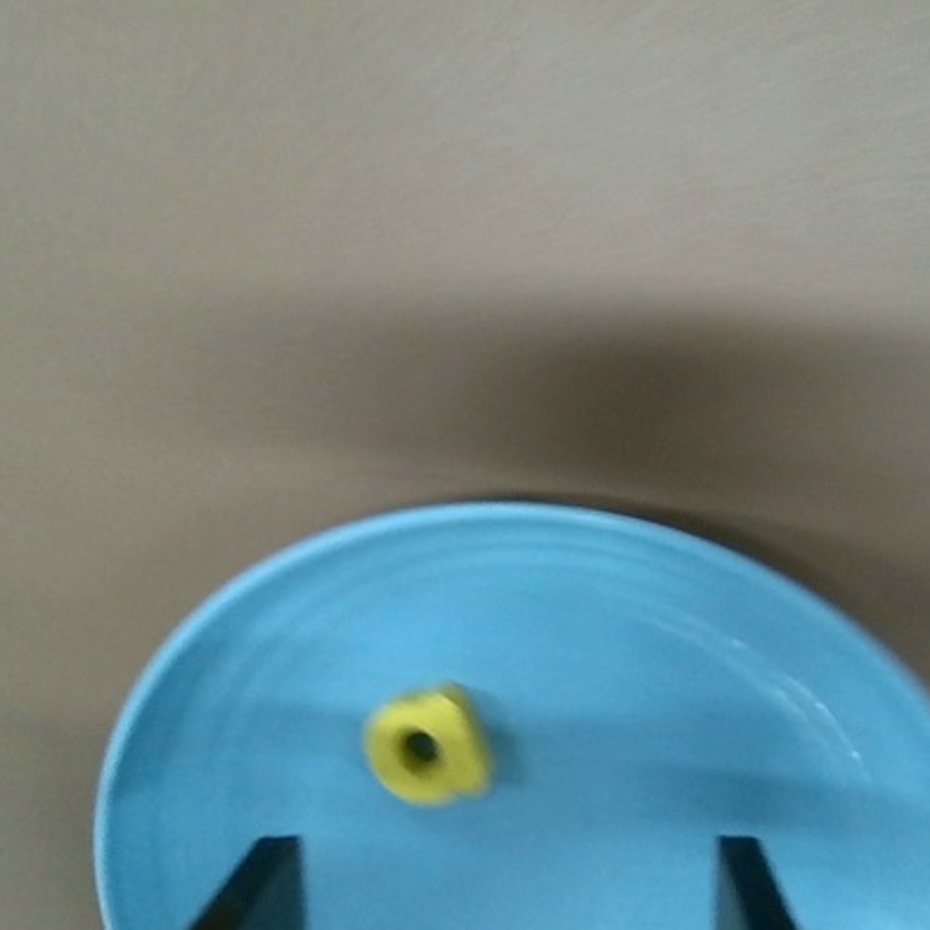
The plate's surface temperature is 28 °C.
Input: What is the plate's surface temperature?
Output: The plate's surface temperature is 28 °C.
Input: offset fingertips→the blue plate at pixel (796,706), gripper frame, all three axes
(in millimeters)
Output: 57 mm to the right, then 23 mm up, then 25 mm forward
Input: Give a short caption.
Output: A small yellow object with a hole sits on a blue plate.
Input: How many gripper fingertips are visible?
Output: Two gripper fingertips are visible.
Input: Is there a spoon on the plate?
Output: No, there isn't.
